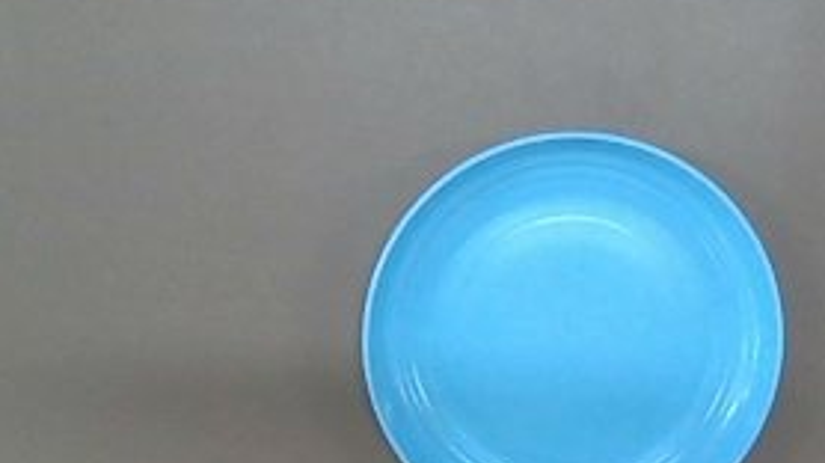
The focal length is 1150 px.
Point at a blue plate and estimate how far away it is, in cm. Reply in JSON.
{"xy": [574, 342], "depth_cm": 55.9}
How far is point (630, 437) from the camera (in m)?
0.56
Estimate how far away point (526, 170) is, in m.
0.54
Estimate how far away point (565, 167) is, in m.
0.54
